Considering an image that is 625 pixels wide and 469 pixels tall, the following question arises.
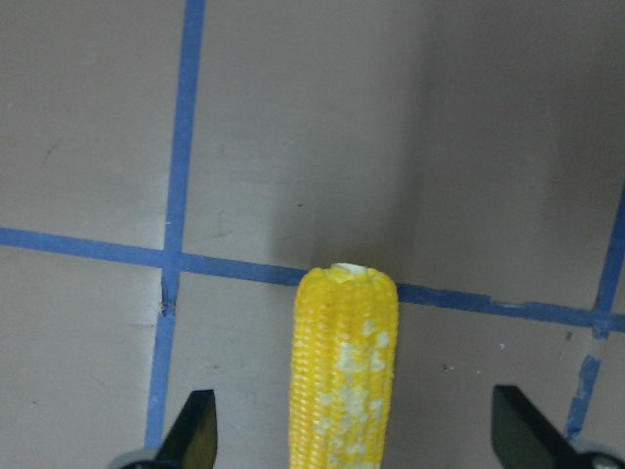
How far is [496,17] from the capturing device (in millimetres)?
224

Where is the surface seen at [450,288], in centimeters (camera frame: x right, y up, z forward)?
(7.4, -2.9, 24.8)

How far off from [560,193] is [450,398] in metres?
0.127

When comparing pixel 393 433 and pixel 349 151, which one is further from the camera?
pixel 393 433

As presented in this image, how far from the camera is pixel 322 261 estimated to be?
0.247m

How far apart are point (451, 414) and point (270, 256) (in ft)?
0.452

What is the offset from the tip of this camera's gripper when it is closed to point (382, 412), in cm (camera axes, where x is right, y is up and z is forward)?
(2.0, -2.9, 6.1)

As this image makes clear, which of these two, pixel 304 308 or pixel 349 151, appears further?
pixel 349 151

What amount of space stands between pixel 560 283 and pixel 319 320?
0.450 feet

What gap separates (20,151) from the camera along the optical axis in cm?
24.0

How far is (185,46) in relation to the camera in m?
0.230

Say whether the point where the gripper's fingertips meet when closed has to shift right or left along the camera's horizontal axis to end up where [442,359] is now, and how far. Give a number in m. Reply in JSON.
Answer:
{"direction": "right", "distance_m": 0.059}

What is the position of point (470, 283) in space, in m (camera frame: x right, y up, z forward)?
(0.085, -0.026, 0.247)

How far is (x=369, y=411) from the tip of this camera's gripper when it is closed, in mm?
62

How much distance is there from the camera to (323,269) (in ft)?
0.812

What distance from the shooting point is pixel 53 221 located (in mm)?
246

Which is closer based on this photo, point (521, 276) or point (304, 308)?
point (304, 308)

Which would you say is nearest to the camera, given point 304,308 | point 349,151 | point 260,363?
point 304,308

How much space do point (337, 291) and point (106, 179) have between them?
138 millimetres

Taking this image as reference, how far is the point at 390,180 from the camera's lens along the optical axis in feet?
0.784

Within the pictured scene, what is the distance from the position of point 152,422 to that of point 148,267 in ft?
0.306

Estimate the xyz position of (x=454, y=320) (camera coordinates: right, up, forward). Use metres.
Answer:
(0.077, -0.047, 0.251)

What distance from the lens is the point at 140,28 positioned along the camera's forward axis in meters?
0.229

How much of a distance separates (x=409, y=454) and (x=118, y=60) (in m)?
0.270

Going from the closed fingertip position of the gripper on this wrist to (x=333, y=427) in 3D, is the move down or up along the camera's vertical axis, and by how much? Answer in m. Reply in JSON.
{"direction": "down", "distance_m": 0.032}

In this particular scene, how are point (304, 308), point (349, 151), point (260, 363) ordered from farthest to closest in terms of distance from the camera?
point (260, 363) → point (349, 151) → point (304, 308)

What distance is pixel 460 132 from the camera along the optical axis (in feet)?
0.768
